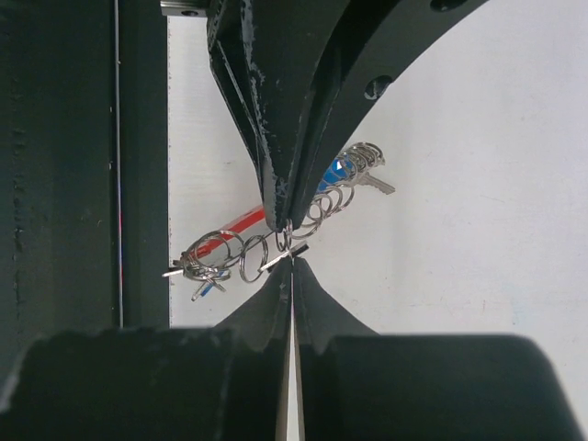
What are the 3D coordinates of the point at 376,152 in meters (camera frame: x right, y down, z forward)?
(0.066, -0.060, 0.293)

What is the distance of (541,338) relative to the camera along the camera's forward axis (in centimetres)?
33.4

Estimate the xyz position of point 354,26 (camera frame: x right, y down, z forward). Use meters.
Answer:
(0.015, -0.049, 0.088)

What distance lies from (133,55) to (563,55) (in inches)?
14.71

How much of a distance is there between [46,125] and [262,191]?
18.6cm

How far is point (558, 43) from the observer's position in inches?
12.88

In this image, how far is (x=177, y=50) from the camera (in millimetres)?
263

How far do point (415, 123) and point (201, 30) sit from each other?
18.5 cm

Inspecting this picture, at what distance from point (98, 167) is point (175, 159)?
0.174ft

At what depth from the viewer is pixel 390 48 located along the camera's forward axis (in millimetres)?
90

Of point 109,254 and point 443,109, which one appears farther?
point 443,109

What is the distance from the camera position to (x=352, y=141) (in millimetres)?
289

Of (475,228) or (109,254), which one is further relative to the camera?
(475,228)

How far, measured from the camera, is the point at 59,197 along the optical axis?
0.248 m

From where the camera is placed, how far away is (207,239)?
0.266 m

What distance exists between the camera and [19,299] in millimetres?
244

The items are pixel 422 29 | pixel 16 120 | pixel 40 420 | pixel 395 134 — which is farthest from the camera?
pixel 395 134
